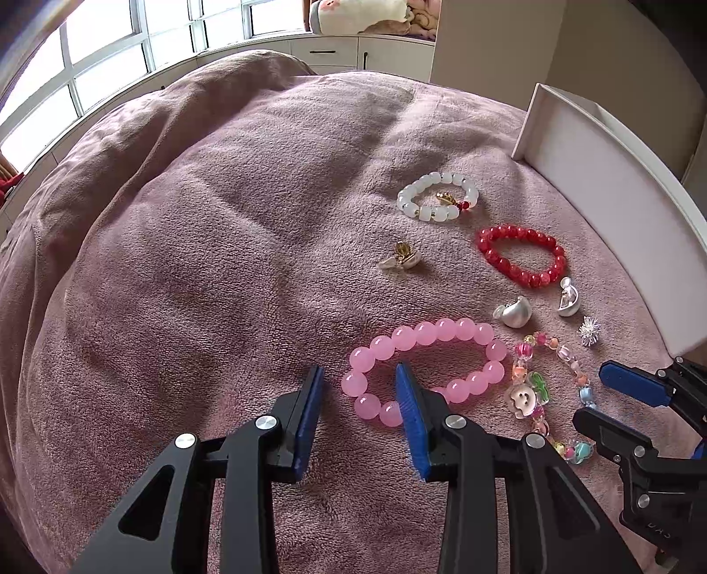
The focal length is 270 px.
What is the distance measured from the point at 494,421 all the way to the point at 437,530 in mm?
60

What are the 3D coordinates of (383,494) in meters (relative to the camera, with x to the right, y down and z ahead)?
(0.012, 0.081, 0.095)

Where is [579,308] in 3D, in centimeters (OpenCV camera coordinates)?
(16.0, 0.3, 14.7)

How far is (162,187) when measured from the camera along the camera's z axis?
0.522 feet

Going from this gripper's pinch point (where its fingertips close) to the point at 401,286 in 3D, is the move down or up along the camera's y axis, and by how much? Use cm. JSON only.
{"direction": "up", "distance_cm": 4.5}

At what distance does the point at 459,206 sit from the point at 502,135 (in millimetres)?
180

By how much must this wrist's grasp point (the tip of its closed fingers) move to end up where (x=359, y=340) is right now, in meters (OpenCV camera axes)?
(0.002, -0.018, 0.000)

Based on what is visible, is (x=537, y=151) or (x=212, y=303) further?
(x=537, y=151)

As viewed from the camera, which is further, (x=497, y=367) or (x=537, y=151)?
(x=537, y=151)

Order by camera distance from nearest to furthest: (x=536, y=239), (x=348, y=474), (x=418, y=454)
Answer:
(x=418, y=454) → (x=348, y=474) → (x=536, y=239)

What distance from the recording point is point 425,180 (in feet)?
0.642

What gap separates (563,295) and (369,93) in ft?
1.012

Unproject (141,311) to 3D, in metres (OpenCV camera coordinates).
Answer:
(-0.118, 0.004, 0.115)

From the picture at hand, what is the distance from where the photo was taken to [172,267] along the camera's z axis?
130 mm

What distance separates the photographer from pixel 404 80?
333 mm

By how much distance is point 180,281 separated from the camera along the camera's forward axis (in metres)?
0.129

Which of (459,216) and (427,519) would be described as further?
(459,216)

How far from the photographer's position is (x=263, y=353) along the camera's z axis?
4.83 inches

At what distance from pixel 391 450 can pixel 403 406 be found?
0.024 meters

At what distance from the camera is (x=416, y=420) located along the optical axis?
3.20 inches

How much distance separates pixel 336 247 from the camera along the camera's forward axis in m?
0.158

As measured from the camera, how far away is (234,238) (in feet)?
0.479

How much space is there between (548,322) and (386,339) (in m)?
0.109

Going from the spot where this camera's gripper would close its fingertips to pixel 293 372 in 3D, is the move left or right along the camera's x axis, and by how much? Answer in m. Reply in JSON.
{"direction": "left", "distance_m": 0.029}

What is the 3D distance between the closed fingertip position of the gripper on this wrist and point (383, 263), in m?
0.062

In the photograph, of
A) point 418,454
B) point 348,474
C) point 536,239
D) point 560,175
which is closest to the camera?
point 418,454

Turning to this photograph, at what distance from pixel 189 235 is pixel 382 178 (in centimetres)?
14.4
